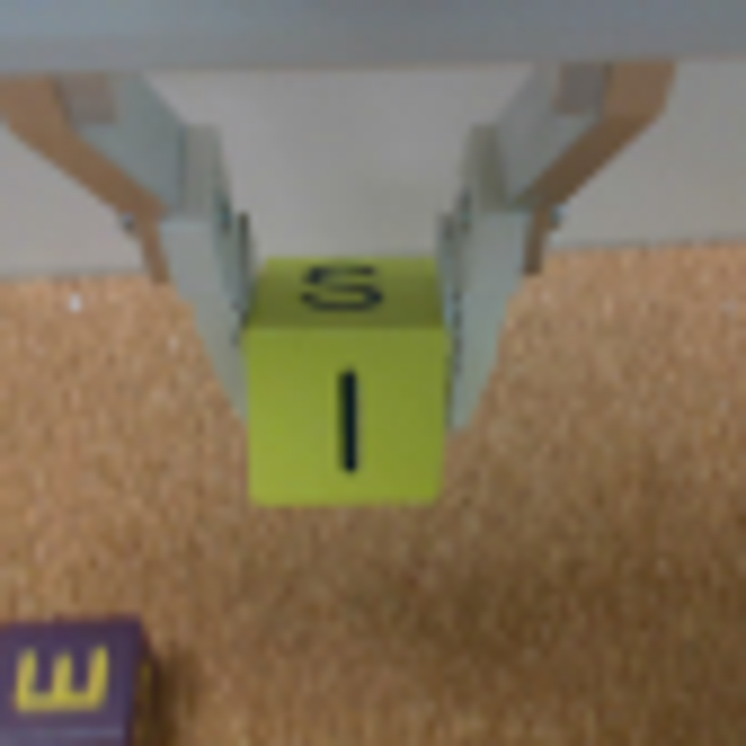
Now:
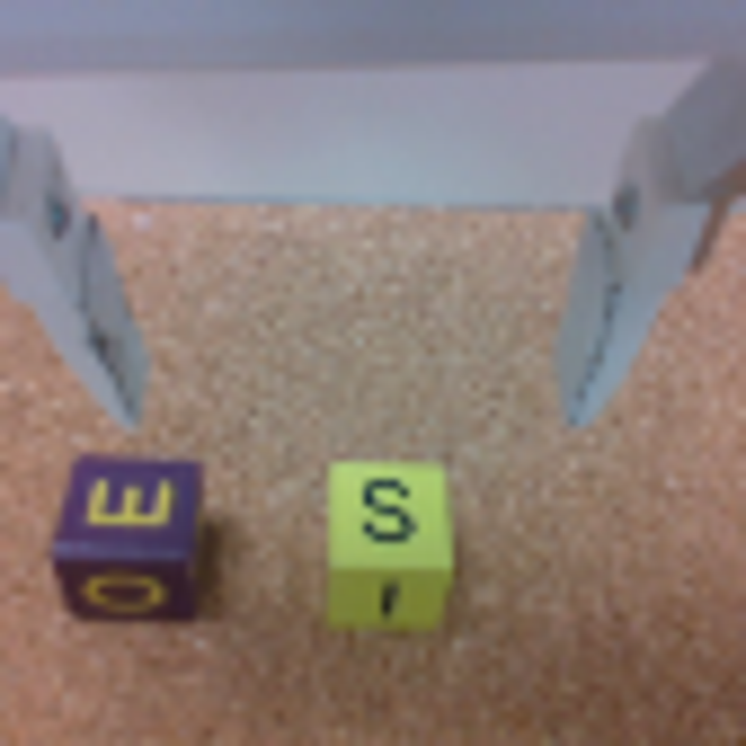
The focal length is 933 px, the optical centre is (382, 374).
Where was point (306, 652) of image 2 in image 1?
out of view
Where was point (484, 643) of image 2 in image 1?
out of view
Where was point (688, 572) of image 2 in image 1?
[684, 679]
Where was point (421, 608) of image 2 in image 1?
out of view
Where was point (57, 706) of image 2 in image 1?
out of view
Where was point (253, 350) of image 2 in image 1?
[202, 449]
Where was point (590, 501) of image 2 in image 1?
[574, 601]
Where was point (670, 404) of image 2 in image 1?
[655, 475]
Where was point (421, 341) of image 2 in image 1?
hidden
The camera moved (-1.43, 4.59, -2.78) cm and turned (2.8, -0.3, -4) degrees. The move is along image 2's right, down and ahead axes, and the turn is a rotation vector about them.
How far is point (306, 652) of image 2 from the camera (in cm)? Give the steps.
Match in image 1: out of view, so can't triangulate
Estimated depth: about 27.3 cm
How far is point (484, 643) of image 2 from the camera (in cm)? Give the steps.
Match in image 1: out of view, so can't triangulate
Estimated depth: about 28.0 cm
